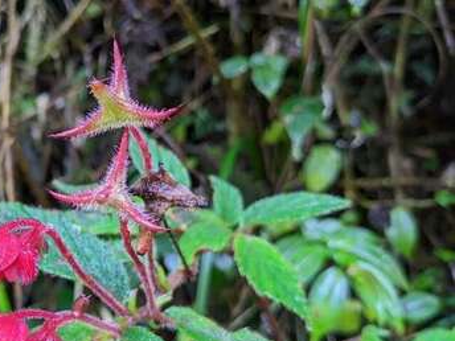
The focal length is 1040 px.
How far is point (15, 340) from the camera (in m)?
0.22
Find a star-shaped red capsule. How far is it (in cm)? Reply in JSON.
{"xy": [115, 106], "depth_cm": 21.8}
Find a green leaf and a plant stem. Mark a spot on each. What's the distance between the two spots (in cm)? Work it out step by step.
Green leaf: pixel (52, 261), depth ≈ 26.4 cm
Plant stem: pixel (139, 268), depth ≈ 24.1 cm
Offset across the image ≈ 2.2 cm
Depth offset = 26.4 − 24.1 = 2.3 cm
Total distance = √(offset across the image² + depth offset²) = √(2.2² + 2.3²) = 3.2 cm
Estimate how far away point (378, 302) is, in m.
0.32
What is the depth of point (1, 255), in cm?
22.1
